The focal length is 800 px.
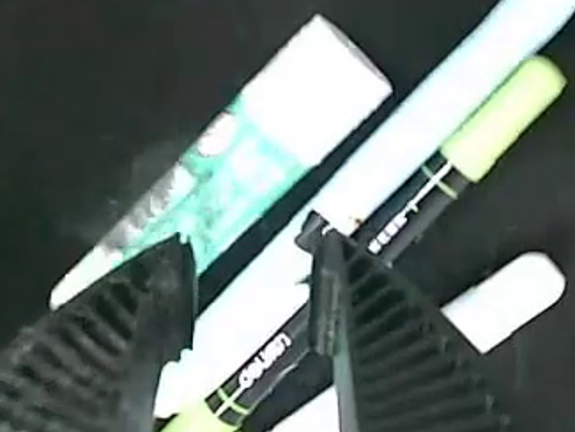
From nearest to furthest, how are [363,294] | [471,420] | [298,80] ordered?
[471,420], [363,294], [298,80]

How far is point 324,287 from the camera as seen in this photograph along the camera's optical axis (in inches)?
4.88

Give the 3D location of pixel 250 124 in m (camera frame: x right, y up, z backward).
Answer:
(-0.008, 0.019, -0.167)

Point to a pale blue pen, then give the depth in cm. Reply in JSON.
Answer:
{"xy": [459, 75], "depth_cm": 16.3}

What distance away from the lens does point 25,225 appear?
186 mm

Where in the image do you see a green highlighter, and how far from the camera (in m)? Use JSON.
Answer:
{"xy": [485, 128], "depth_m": 0.165}

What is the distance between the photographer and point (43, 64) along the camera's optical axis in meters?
0.174

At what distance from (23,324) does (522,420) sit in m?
0.134

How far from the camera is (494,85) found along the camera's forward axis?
0.537ft

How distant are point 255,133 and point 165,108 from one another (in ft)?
0.075

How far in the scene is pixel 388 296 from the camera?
116mm

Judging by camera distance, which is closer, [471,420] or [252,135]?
[471,420]

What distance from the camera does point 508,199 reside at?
17.9cm

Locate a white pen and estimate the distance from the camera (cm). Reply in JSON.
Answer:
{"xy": [476, 303], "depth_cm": 17.7}

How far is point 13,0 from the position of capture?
0.171 meters

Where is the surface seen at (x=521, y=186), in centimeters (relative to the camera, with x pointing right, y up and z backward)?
(5.1, 0.7, -17.8)

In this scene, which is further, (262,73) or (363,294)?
(262,73)

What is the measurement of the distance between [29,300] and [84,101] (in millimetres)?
51

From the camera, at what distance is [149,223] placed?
0.578 feet
